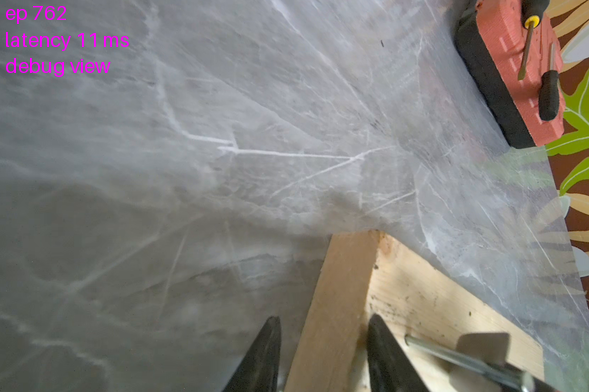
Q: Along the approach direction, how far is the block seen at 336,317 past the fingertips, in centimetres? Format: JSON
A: {"result_cm": 1.1}
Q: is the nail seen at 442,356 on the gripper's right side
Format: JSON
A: {"result": true}
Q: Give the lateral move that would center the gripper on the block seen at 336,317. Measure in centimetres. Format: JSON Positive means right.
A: {"right_cm": 0.6}
